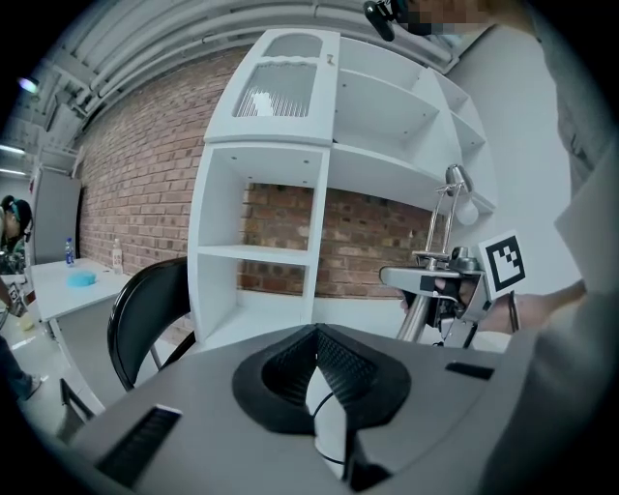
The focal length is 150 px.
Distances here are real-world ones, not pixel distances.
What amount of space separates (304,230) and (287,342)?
53.0 cm

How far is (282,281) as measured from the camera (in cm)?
59.4

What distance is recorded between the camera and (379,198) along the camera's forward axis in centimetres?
60.1

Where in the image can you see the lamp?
[467,212]

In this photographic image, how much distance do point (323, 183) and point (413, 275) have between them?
0.233m

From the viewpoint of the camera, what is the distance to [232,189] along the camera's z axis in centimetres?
39.4

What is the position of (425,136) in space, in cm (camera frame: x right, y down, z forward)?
(44.3, -44.1, 39.9)

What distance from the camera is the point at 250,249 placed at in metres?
0.344

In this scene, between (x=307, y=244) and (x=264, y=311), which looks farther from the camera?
(x=307, y=244)

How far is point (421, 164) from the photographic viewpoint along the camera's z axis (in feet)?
1.464

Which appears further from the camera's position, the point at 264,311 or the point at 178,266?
the point at 264,311

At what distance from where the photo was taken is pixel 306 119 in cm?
25.5

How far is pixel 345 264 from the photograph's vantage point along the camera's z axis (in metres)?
0.613

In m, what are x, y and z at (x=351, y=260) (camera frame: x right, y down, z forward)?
(0.171, 0.048, 0.614)

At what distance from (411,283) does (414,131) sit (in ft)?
2.270

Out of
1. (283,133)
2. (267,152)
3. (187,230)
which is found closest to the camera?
(283,133)

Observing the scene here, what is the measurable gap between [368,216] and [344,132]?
36.7 cm

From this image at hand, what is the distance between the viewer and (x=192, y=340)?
29.5cm
